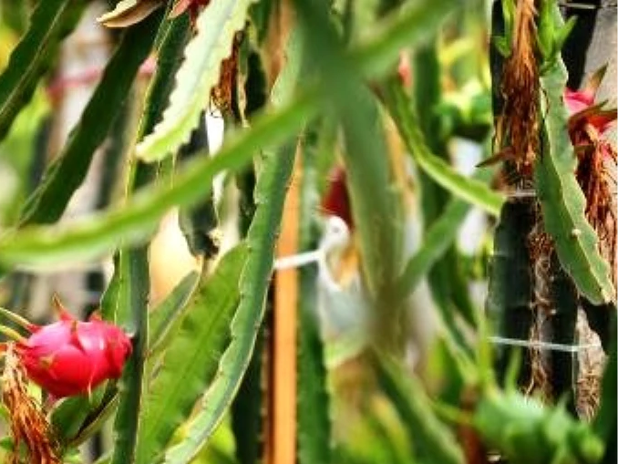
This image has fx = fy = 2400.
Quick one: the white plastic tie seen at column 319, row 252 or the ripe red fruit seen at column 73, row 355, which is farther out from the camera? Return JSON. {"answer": "white plastic tie"}
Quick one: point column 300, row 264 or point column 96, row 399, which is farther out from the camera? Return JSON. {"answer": "point column 300, row 264"}
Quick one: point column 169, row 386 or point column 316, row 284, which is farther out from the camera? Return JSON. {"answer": "point column 316, row 284"}
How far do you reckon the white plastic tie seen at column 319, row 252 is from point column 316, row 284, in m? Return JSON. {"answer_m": 0.06}
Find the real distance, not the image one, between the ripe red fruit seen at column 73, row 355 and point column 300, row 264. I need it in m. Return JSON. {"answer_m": 0.60}
